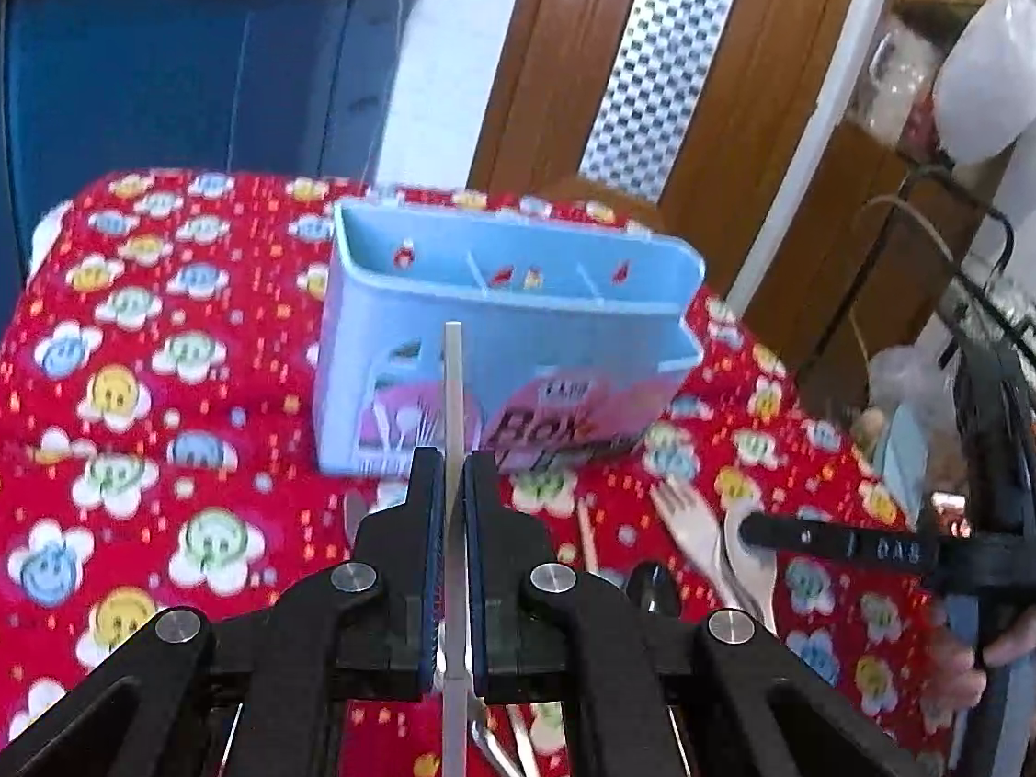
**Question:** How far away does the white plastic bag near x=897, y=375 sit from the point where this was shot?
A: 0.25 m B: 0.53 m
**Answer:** B

